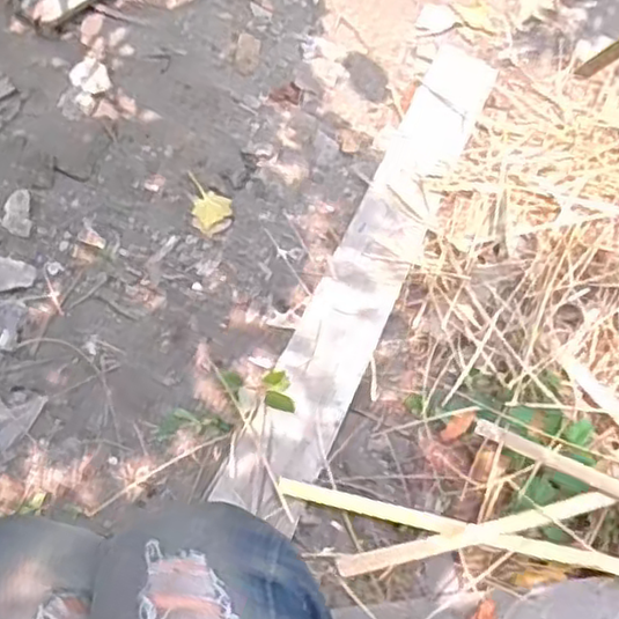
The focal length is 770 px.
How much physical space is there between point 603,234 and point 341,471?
20.10 inches

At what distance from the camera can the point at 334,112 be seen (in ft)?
4.164

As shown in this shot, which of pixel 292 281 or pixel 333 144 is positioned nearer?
pixel 292 281

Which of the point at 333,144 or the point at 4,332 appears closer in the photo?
the point at 4,332

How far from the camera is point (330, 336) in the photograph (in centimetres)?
105.2

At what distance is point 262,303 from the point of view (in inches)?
42.69

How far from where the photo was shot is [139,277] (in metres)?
1.084

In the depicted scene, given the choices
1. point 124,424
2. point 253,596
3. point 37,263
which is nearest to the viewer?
point 253,596

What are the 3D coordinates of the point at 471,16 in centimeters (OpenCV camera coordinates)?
(27.8, -50.7, 140.6)

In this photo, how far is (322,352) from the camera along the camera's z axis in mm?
1035

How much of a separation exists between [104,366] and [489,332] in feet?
1.680

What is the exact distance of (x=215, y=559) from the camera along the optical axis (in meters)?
0.382

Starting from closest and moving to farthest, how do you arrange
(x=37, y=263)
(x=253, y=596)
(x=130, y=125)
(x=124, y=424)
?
(x=253, y=596) < (x=124, y=424) < (x=37, y=263) < (x=130, y=125)

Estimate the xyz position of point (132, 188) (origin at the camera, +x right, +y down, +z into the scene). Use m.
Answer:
(-0.269, -0.184, 1.162)

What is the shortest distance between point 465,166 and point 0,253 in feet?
2.317

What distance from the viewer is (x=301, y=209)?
3.880 ft

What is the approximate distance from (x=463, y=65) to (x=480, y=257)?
406 millimetres

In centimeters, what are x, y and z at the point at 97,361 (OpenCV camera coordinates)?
(-28.4, 7.0, 101.1)

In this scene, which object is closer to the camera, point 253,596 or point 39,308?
point 253,596

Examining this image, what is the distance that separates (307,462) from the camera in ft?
3.078

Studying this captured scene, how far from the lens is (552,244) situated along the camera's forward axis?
1.110 meters

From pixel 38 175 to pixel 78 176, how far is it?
0.058 m

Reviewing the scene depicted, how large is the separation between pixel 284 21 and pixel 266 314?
22.02 inches
